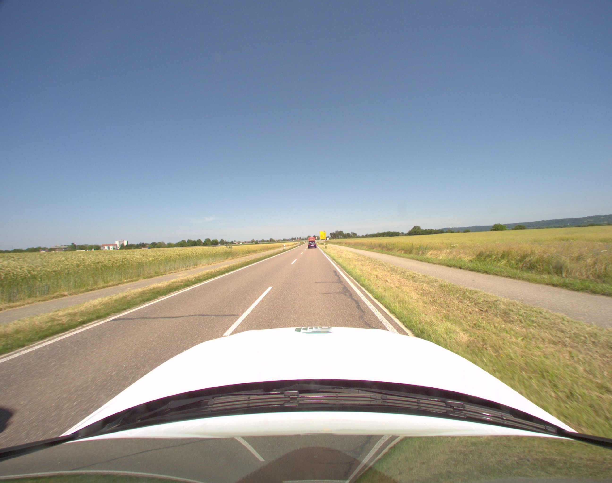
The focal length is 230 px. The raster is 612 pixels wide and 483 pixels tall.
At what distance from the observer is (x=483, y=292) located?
6513 mm

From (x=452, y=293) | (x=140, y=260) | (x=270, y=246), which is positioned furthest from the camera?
(x=270, y=246)

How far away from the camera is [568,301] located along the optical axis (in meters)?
5.54

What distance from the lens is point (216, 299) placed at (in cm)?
628

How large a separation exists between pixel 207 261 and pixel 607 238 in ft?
113

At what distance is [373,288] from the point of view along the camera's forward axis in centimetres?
685

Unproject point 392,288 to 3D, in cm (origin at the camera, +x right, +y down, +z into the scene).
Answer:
(243, 141, 675)

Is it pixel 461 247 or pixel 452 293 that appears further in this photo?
pixel 461 247

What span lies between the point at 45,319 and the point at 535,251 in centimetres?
1452

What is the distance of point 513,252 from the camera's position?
36.7ft

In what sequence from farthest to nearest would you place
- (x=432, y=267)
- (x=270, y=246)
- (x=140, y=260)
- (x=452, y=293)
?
(x=270, y=246) → (x=140, y=260) → (x=432, y=267) → (x=452, y=293)

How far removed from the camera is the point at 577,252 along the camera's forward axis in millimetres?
8523

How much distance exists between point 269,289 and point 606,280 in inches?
408

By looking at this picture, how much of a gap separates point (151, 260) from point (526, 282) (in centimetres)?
2029

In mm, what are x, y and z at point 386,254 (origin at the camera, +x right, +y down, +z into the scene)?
(8006, 1486, 23938)

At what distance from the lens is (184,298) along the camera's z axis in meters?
6.46

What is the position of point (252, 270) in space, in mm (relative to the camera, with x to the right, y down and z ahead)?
(-3253, 1661, 12786)

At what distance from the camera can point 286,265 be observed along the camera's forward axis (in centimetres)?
1473

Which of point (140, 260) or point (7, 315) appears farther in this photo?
point (140, 260)

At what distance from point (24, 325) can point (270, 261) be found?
16126mm

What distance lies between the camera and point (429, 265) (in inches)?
533

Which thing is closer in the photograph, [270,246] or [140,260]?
[140,260]

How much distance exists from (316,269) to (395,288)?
5848mm
